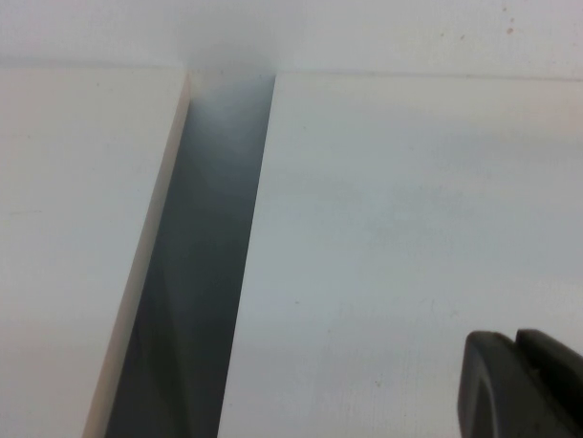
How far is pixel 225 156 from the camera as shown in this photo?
68.2 cm

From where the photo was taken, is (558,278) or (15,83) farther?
(15,83)

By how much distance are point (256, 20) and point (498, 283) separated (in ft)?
1.107

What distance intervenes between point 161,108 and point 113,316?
0.262 metres

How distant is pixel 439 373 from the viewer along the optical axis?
1.172ft

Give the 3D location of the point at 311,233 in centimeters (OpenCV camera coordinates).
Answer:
(1.5, 1.1, 43.9)

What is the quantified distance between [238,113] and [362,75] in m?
0.141

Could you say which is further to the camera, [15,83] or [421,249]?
[15,83]

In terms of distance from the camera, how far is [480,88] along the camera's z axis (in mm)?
608

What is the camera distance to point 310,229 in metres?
0.441

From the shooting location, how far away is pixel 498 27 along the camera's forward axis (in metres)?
0.569

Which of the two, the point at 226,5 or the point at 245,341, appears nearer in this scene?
the point at 245,341

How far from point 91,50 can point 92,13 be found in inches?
1.58

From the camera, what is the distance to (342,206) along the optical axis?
1.514ft

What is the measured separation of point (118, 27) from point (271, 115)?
6.99 inches

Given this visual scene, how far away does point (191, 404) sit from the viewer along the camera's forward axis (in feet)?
2.482

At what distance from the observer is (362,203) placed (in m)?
0.465

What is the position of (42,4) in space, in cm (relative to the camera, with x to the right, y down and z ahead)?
(-24.2, -20.9, 56.6)

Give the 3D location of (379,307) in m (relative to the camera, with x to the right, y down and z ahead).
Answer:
(0.060, 0.060, 0.391)

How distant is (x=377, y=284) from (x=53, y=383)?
0.713 feet

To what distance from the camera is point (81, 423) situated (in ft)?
1.076
